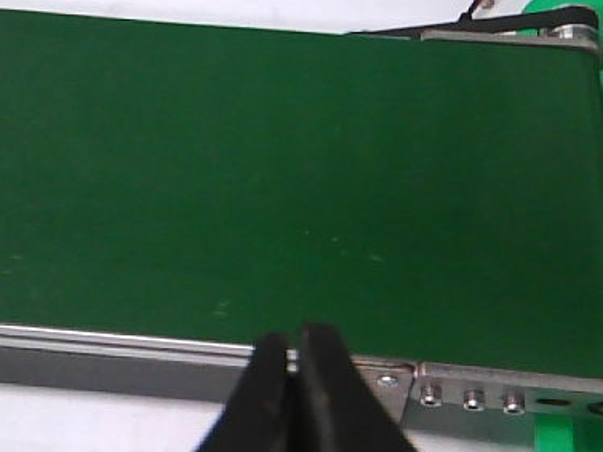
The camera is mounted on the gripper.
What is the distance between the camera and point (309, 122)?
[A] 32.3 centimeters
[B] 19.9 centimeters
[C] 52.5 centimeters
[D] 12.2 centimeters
A

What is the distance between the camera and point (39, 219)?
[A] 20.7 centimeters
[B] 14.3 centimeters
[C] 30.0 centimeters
C

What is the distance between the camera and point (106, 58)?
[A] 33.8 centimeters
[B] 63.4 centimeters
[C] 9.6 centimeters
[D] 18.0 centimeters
A

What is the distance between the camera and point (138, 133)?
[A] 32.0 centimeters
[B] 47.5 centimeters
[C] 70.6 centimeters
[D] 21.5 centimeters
A

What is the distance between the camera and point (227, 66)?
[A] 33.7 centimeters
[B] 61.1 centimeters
A

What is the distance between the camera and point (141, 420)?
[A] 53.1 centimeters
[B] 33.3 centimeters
B

